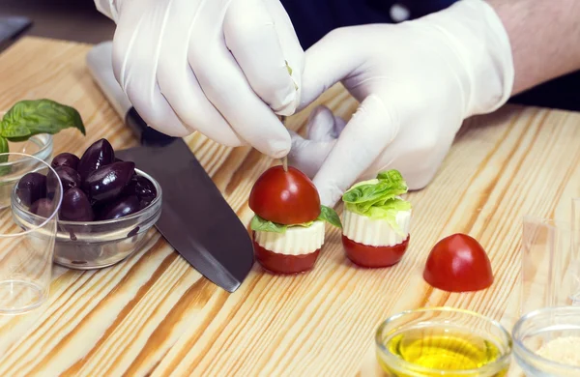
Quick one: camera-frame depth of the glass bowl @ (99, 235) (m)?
0.689 m
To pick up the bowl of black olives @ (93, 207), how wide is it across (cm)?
8.4 cm
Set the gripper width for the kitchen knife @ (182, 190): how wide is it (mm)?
43 mm
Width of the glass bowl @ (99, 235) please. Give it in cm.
7.9 cm
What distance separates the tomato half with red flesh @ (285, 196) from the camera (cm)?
68.7 cm
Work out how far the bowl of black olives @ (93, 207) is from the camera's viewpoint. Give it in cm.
69.2 cm
